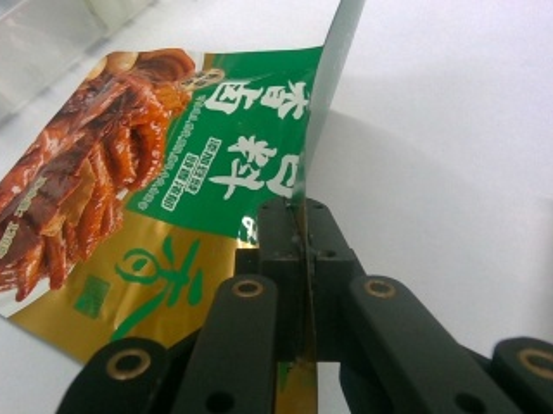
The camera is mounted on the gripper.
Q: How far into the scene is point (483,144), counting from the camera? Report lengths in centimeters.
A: Approx. 17.8 cm
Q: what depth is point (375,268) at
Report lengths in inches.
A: Approx. 6.1 in
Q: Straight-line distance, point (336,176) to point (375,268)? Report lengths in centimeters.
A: Approx. 4.7 cm
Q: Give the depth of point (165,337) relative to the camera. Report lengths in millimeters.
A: Approx. 133 mm
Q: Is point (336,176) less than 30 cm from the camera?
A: Yes
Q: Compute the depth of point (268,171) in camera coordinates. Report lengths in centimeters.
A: Approx. 16.2 cm
